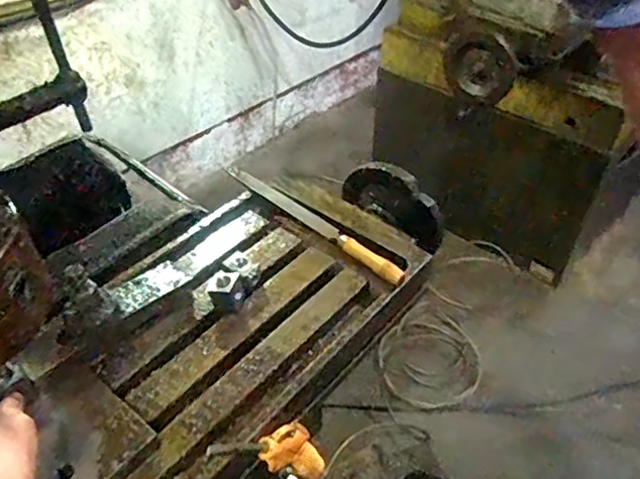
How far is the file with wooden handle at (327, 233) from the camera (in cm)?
67.3
